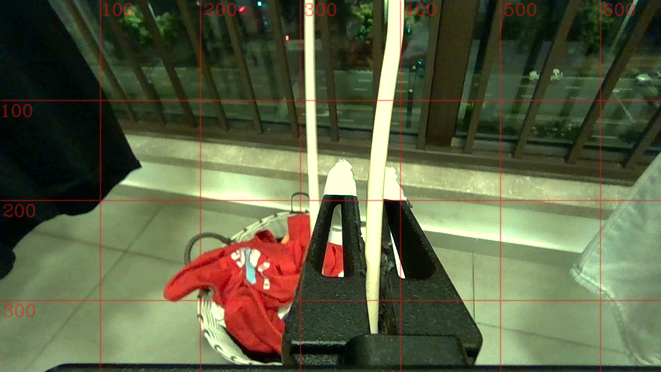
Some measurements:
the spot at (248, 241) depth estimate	30 inches
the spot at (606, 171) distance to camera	32 inches
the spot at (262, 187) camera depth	45 inches
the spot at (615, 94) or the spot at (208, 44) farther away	the spot at (208, 44)
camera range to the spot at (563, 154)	34 inches
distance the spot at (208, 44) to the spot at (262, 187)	18 inches
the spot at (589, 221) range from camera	34 inches
